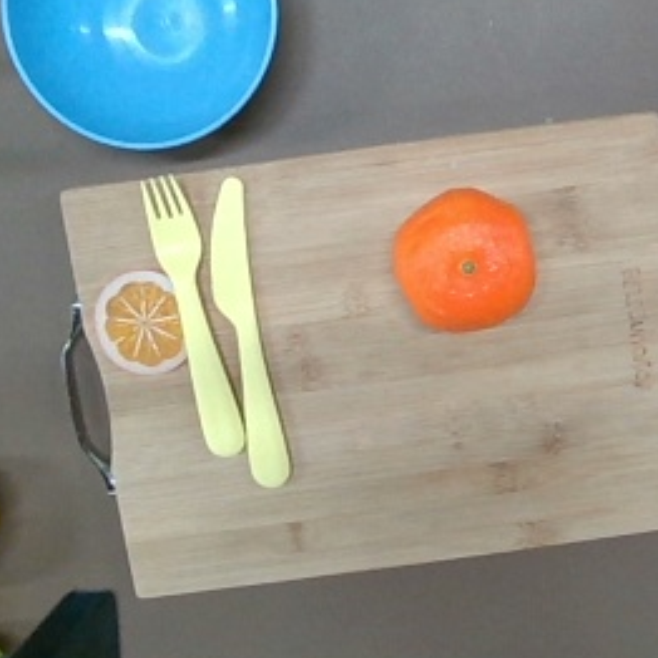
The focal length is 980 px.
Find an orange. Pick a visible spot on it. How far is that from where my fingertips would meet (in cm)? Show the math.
Where the fingertips would meet: at (409, 612), depth: about 16.4 cm
Orange: at (465, 252), depth: about 47.6 cm
Forward = object depth - fingertip depth = 47.6 - 16.4 = 31.2 cm
Right of the fingertips: about 0.8 cm
Down from the fingertips: about -5.8 cm
Straight-line distance = sqrt(forward^2 + right^2 + down^2) = sqrt(31.2^2 + 0.8^2 + (-5.8)^2) = 31.7 cm
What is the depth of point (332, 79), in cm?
53.4
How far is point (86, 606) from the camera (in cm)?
14.1
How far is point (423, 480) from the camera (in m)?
0.550
